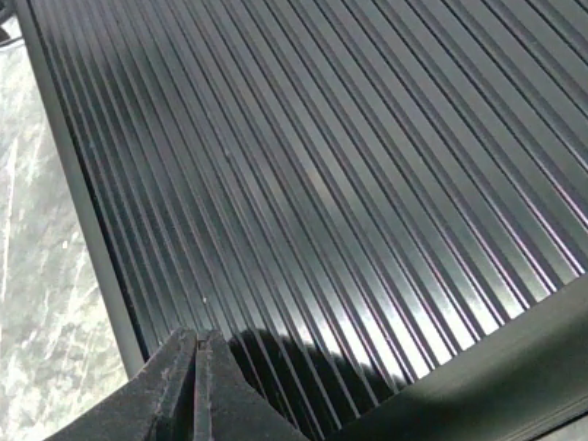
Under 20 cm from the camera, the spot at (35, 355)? no
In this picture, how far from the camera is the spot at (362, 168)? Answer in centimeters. around 14.3 cm
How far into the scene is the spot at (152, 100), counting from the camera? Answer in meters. around 0.188 m
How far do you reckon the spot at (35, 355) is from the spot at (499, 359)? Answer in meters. around 0.277 m
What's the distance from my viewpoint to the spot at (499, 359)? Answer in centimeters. around 11.9 cm
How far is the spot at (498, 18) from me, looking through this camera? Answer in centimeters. around 13.5 cm
